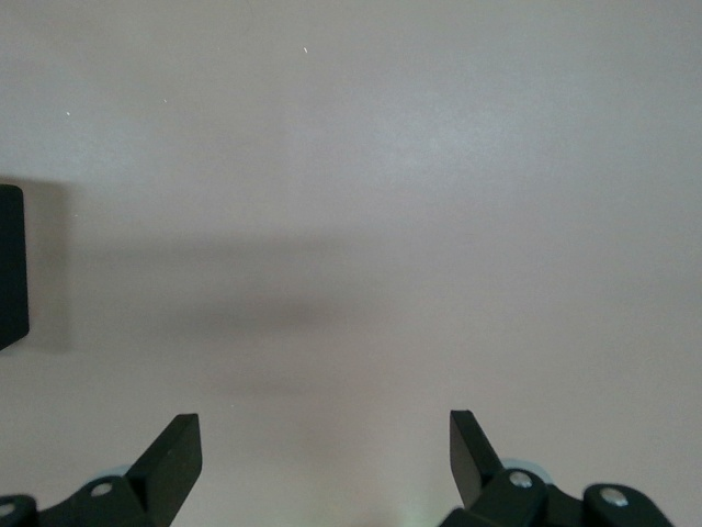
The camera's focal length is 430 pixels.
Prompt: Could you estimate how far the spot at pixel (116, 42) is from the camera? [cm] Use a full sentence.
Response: The distance from the camera to the spot at pixel (116, 42) is 54.6 cm.

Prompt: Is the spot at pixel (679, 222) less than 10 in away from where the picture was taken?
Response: no

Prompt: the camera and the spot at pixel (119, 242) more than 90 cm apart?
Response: no

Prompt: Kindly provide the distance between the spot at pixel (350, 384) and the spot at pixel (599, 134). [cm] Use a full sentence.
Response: The spot at pixel (350, 384) and the spot at pixel (599, 134) are 48.1 cm apart.

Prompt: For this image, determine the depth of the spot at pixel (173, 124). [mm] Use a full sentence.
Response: The spot at pixel (173, 124) is at a depth of 563 mm.

